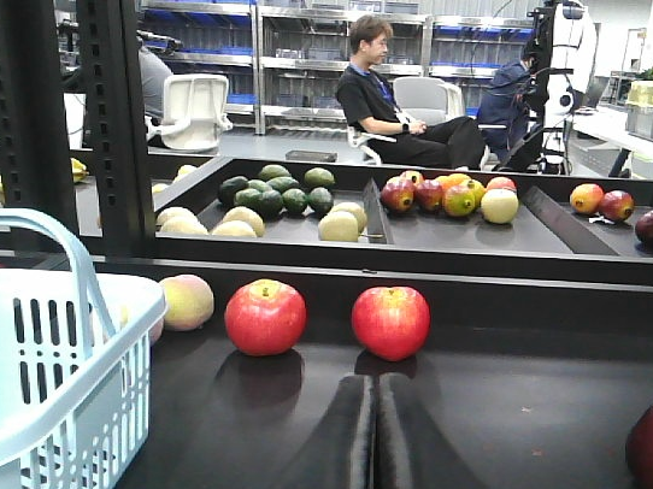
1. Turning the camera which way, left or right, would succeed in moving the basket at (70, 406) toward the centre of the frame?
Left.
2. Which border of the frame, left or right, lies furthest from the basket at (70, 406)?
Right.
